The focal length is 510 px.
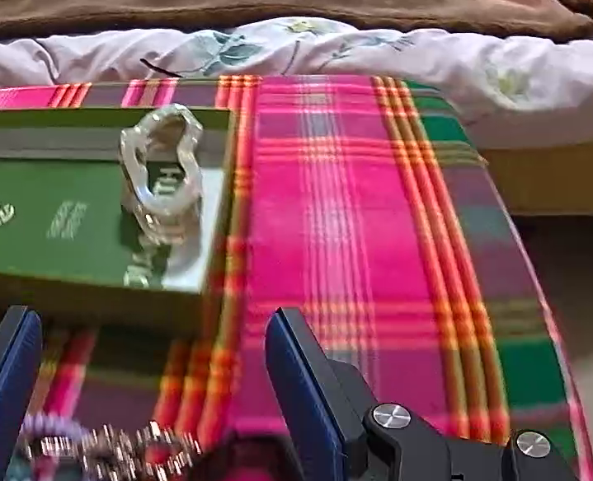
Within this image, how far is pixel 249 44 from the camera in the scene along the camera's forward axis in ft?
1.882

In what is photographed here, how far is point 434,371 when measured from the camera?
229 millimetres

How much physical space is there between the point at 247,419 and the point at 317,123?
0.227 meters

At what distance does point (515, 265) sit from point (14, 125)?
1.119ft

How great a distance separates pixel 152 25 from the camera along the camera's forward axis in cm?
60.5

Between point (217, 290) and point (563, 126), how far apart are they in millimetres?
582

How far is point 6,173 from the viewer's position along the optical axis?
30.4cm

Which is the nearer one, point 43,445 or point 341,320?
point 43,445

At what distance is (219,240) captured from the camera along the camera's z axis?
25.0cm

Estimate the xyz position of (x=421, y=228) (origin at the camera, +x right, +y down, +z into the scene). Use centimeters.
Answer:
(7.4, -0.6, 29.4)

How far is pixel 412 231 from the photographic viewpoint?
292mm

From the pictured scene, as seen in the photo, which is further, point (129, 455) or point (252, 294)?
point (252, 294)

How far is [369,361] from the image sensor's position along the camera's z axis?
9.12 inches

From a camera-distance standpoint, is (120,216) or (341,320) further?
(120,216)

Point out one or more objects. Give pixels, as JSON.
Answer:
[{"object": "metallic link chain", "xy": [129, 449]}]

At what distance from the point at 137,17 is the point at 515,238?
0.547m

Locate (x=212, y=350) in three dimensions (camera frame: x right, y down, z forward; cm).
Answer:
(-3.7, 5.1, 22.9)

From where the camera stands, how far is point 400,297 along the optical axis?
0.259 meters
